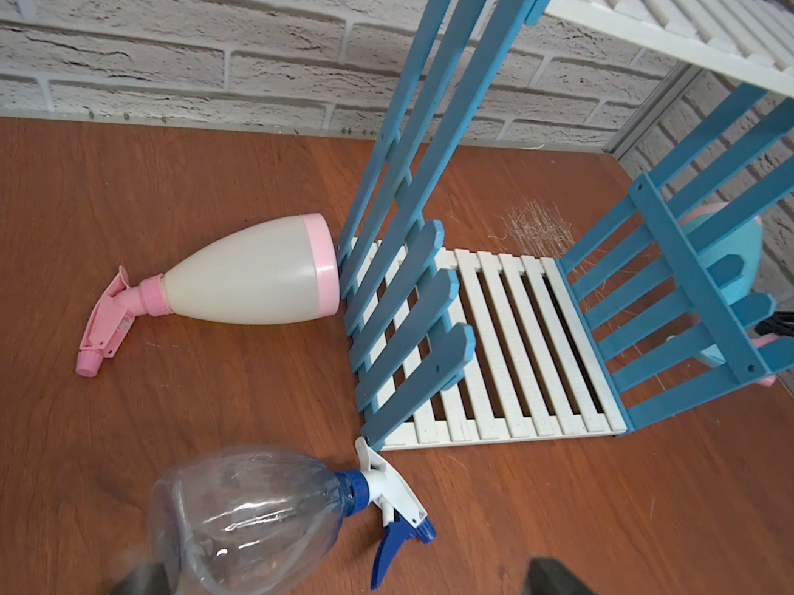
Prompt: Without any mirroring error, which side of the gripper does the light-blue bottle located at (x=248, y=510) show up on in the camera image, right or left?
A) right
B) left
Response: B

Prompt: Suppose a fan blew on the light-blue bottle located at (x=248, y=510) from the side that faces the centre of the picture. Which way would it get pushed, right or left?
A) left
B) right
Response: A

